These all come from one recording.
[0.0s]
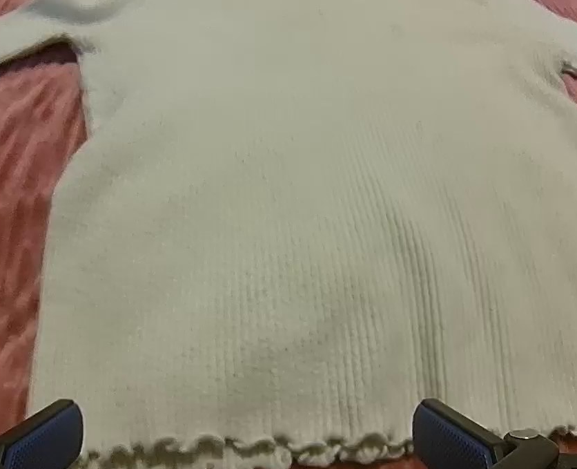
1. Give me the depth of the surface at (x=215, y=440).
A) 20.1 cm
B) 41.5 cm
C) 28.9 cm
A) 20.1 cm
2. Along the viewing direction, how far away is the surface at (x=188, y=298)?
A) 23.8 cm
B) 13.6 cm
A) 23.8 cm
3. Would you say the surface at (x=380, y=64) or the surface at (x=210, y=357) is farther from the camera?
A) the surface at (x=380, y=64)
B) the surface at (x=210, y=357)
A) the surface at (x=380, y=64)
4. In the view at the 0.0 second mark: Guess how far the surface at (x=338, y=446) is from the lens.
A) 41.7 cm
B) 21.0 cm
B) 21.0 cm
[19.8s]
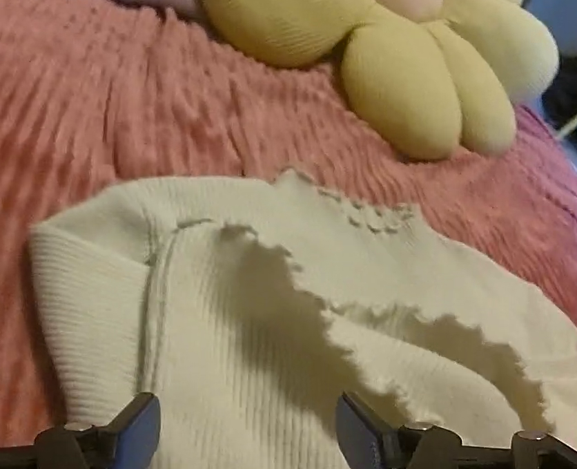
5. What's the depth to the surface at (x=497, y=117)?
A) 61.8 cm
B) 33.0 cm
A) 61.8 cm
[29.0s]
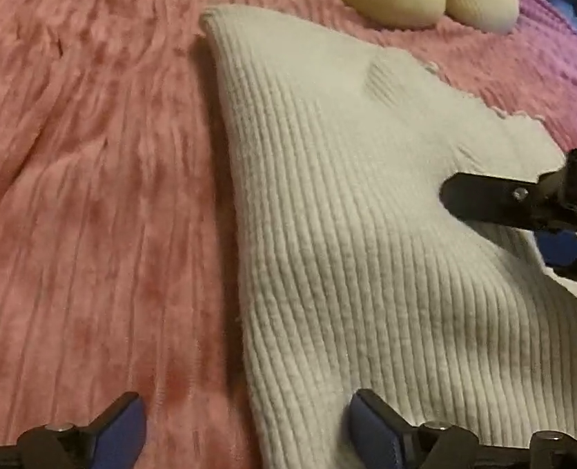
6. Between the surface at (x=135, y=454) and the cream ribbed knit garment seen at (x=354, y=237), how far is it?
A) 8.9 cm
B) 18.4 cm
A) 8.9 cm
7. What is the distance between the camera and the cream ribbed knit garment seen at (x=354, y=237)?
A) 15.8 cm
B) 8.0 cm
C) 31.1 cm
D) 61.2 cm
A) 15.8 cm
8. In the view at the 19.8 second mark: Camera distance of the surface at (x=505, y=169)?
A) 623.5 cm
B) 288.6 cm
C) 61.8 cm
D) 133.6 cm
C) 61.8 cm
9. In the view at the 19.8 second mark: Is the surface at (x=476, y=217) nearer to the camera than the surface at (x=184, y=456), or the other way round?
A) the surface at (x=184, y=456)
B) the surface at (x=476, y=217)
A) the surface at (x=184, y=456)
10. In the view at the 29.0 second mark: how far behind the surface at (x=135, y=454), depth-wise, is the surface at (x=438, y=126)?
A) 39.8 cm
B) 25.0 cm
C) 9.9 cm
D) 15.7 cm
C) 9.9 cm
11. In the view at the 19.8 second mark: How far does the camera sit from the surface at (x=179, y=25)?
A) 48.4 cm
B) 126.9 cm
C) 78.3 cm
A) 48.4 cm
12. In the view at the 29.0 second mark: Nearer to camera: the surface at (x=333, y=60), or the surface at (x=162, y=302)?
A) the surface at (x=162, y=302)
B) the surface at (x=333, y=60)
A) the surface at (x=162, y=302)
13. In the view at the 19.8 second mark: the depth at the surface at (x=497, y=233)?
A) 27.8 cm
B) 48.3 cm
B) 48.3 cm
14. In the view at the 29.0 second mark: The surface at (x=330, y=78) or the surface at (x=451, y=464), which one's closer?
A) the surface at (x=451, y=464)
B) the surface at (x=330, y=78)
A) the surface at (x=451, y=464)
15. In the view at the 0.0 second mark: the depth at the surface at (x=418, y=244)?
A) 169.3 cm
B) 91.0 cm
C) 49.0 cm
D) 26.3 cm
D) 26.3 cm
